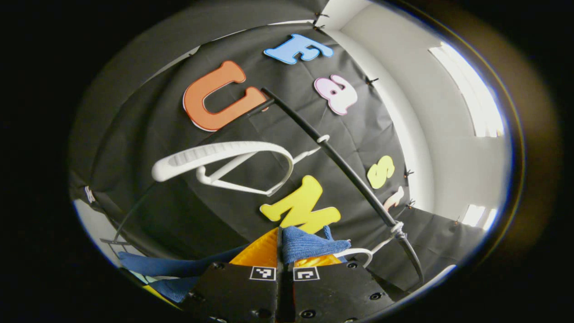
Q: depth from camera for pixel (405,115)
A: Looks like 103.1 centimeters.
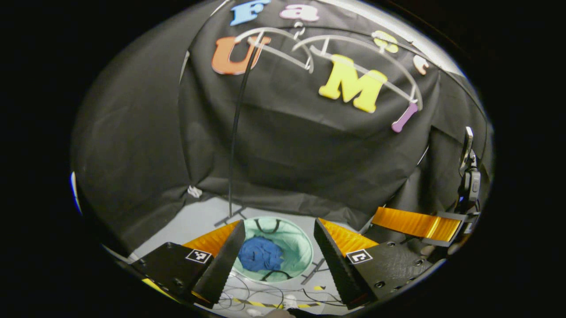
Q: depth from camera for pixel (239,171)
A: Looks like 91.0 centimeters.
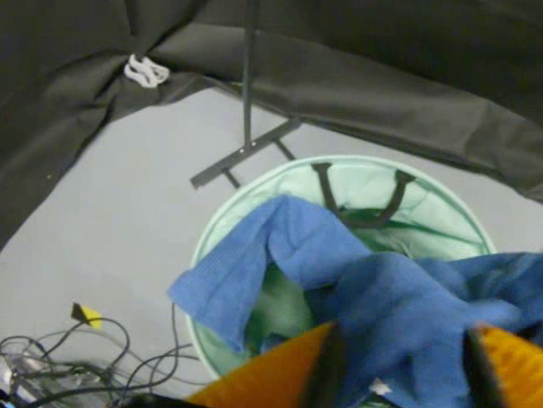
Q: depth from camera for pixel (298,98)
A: Looks like 87.8 centimeters.
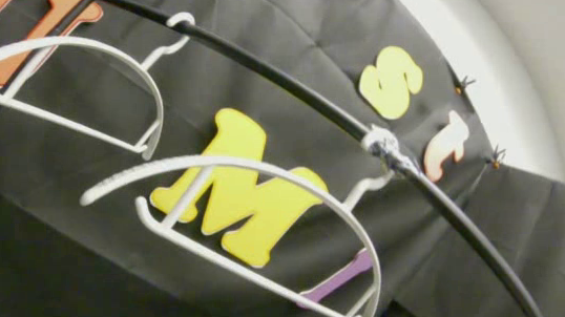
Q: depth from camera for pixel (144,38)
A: Looks like 55.7 centimeters.
